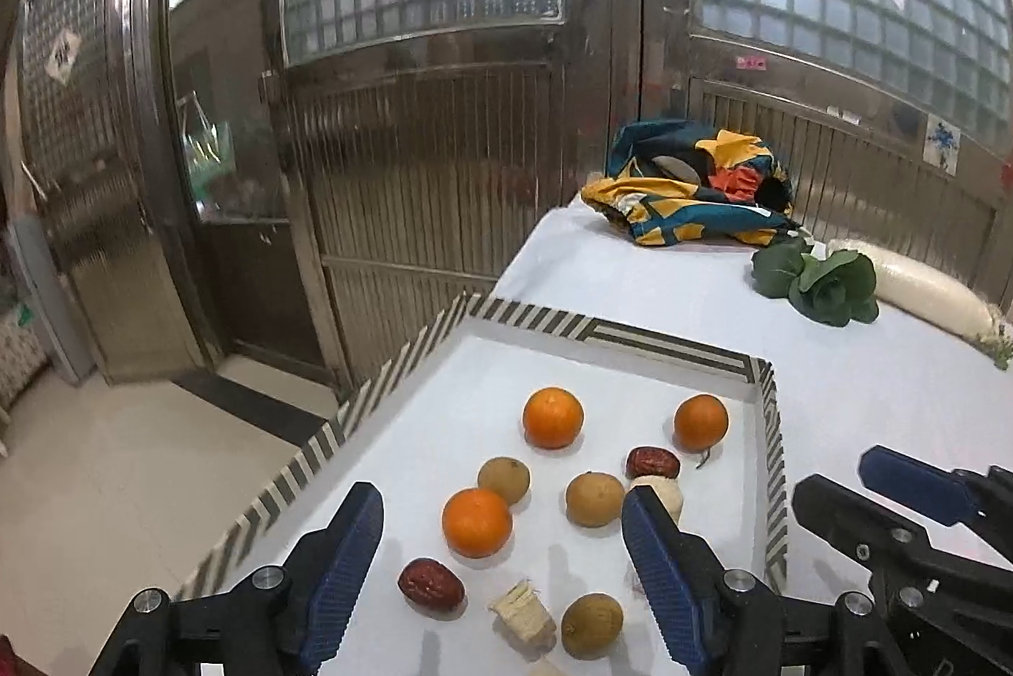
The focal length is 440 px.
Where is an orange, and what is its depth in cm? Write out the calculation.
Position in the image: (551, 414)
Endpoints: (553, 387), (553, 449)
Span in the image = 449 − 387 = 62 px
True span ≈ 3.3 cm
Depth = focal length × true span ÷ span in the image = 440 × 3.3 ÷ 62 = 23.4 cm
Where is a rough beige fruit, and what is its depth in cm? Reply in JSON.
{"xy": [596, 495], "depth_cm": 19.5}
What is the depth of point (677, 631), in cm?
7.3
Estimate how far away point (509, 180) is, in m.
0.740
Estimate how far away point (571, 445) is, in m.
0.248
